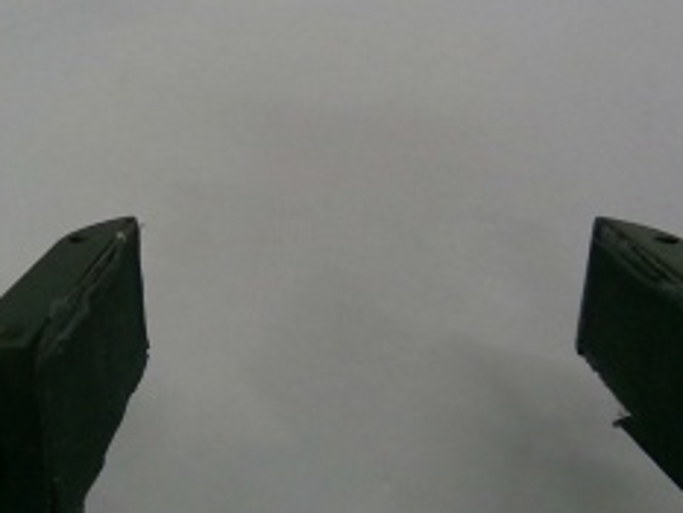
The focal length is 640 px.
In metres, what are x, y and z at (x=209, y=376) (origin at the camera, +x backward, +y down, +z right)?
(-0.127, 0.024, -0.026)

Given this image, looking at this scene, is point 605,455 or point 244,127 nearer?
point 605,455

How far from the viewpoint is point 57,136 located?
0.159 meters

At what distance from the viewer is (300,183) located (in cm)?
14.8

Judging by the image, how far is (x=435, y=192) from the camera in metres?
0.146

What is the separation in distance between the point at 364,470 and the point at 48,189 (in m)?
0.099

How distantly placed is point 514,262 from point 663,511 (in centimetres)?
5.1

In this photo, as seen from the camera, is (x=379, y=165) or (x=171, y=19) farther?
(x=171, y=19)

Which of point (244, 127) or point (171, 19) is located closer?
point (244, 127)

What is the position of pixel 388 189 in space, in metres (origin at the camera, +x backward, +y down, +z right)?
(-0.147, -0.016, 0.011)

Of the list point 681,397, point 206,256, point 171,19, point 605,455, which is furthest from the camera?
point 171,19

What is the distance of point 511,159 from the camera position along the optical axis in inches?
5.87

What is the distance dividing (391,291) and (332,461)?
0.036 meters

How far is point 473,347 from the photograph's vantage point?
128mm

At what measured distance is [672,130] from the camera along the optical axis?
151 mm

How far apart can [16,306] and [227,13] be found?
0.136 meters

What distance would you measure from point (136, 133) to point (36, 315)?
10.4 centimetres

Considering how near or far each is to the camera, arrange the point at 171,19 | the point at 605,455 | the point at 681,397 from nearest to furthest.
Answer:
the point at 681,397
the point at 605,455
the point at 171,19

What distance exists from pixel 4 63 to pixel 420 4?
0.391 feet

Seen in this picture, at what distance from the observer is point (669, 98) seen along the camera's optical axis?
0.156 meters

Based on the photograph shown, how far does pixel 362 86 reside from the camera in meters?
0.162

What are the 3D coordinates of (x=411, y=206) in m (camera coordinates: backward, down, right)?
(-0.144, -0.011, 0.016)

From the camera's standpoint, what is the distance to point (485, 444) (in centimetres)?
11.9
